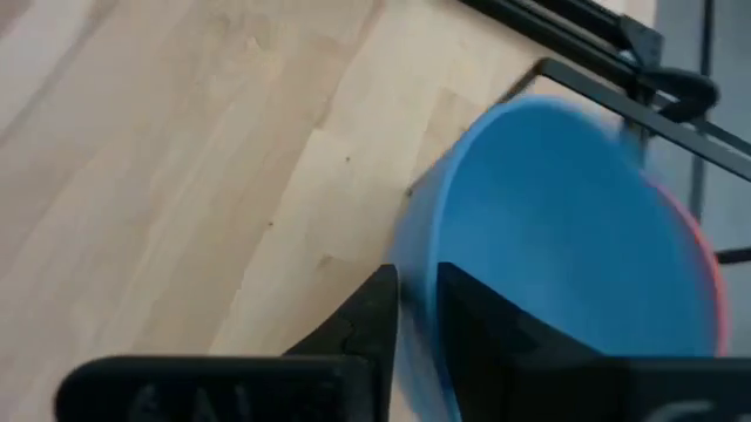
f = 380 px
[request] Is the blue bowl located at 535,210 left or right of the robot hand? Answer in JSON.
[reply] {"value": "right"}
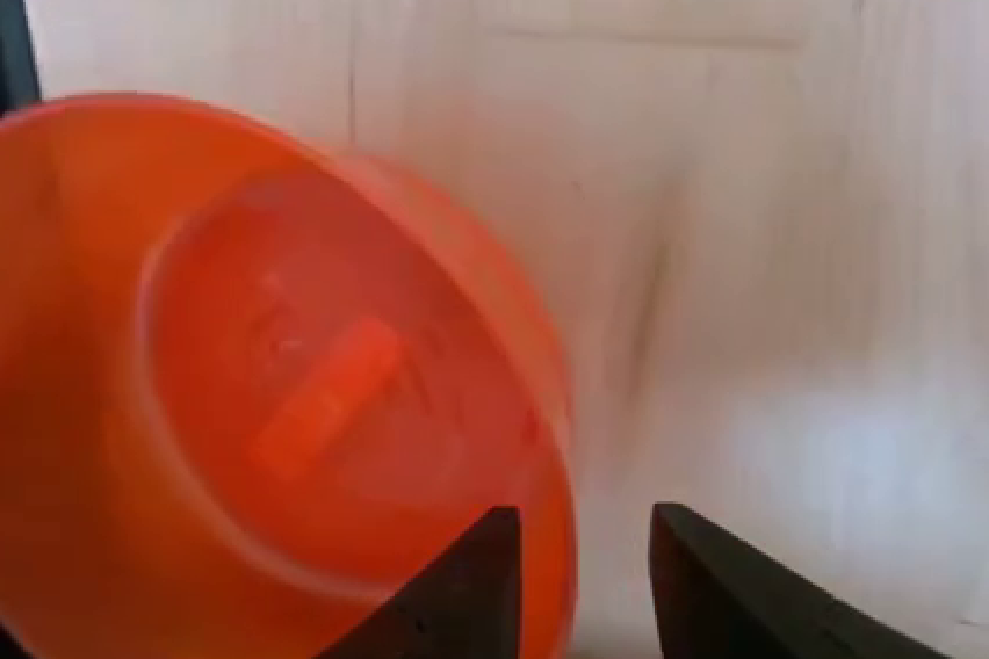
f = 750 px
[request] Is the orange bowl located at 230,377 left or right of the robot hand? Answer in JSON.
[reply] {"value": "left"}
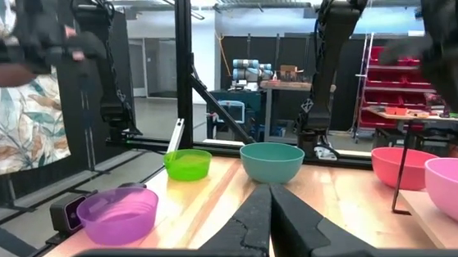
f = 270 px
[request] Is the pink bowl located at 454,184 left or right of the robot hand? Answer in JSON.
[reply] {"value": "right"}
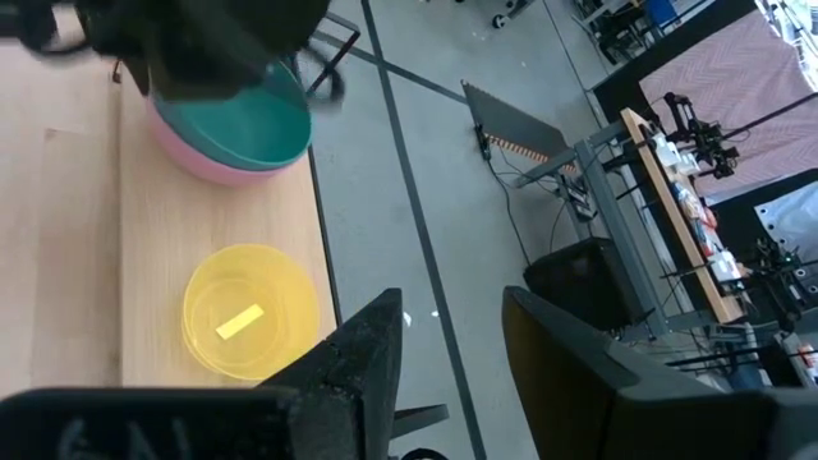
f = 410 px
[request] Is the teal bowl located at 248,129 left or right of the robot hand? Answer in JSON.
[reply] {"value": "left"}
